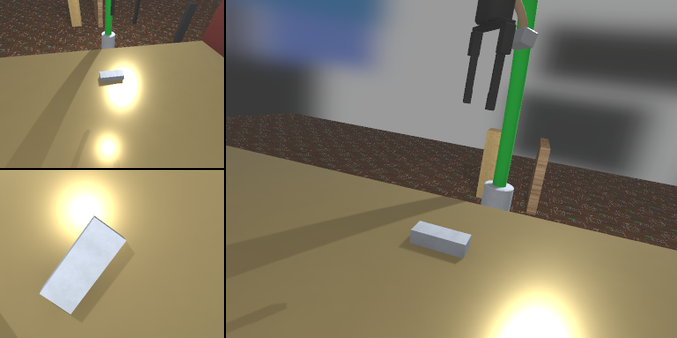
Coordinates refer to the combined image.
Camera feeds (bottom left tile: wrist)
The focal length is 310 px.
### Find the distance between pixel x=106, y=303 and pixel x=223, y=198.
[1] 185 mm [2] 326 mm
[1] 185 mm

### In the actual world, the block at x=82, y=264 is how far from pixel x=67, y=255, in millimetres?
19 mm

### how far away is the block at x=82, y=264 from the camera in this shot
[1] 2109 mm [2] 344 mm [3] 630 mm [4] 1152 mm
[2] 344 mm

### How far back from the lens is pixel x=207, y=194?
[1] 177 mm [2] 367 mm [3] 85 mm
[2] 367 mm

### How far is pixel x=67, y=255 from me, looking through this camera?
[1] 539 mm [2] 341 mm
[2] 341 mm

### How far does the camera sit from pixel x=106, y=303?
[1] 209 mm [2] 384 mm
[2] 384 mm

